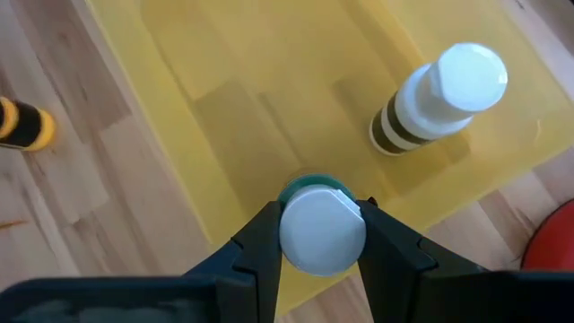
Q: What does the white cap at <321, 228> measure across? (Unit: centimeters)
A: Approx. 2.6cm.
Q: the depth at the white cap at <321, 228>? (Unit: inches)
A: Approx. 3.5in.
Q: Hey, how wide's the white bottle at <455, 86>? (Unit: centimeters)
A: Approx. 3.3cm.
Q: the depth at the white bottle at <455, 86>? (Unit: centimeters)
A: Approx. 10.7cm.
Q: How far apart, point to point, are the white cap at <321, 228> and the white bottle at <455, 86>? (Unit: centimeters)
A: Approx. 7.3cm.
